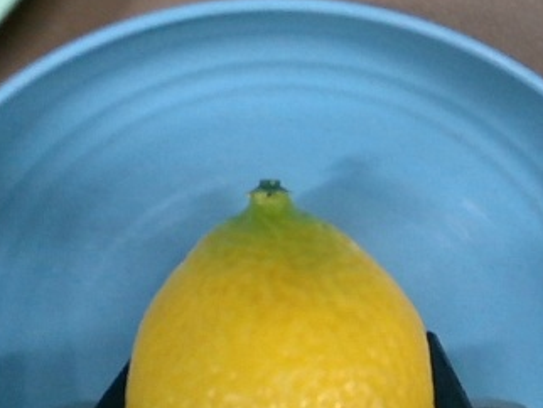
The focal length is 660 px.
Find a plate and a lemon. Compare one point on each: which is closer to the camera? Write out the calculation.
Plate: at (22, 252), depth ≈ 14.5 cm
Lemon: at (282, 386), depth ≈ 9.8 cm
Depths: 9.8 < 14.5
Closer: lemon
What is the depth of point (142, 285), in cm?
15.1
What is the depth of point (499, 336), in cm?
15.0
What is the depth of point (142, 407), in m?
0.10
